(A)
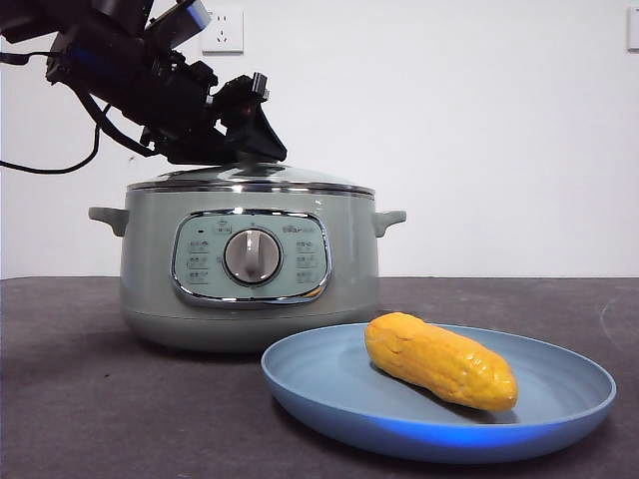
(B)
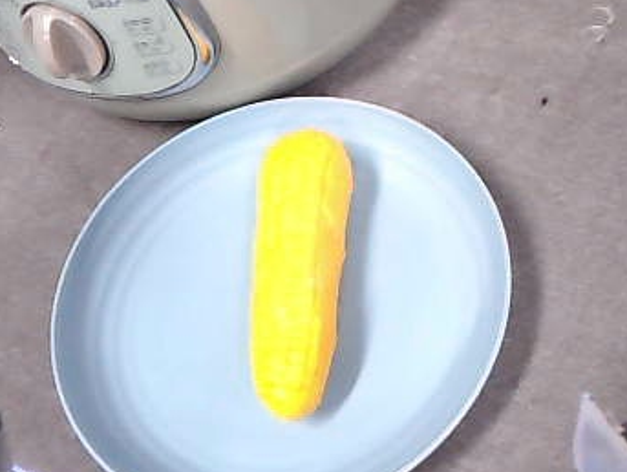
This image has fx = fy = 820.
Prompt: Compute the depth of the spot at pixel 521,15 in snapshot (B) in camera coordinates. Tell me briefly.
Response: Approximately 42.9 cm.

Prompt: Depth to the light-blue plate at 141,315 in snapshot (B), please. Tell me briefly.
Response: I'd say 38.3 cm.

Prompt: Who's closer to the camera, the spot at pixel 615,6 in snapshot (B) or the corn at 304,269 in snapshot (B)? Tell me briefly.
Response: Closer: the corn at 304,269 in snapshot (B)

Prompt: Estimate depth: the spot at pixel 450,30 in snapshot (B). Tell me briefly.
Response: 43.5 cm, roughly.

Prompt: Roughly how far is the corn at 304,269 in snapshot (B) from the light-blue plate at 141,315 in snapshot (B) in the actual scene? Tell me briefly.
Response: ~9.2 cm

